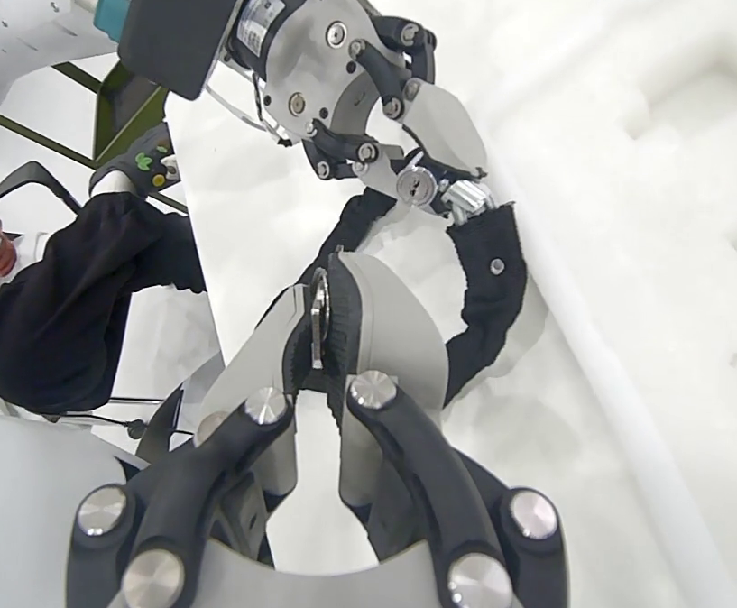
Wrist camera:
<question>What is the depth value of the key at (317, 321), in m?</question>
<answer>Depth: 0.116 m.</answer>
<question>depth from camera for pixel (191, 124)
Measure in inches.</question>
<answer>Somewhere near 21.1 in.</answer>
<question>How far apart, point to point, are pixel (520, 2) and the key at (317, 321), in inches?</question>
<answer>Just about 12.4 in.</answer>
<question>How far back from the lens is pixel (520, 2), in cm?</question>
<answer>It's about 30.3 cm away.</answer>
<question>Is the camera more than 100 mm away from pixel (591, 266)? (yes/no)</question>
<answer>yes</answer>
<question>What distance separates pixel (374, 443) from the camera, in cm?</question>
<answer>8.4 cm from the camera.</answer>
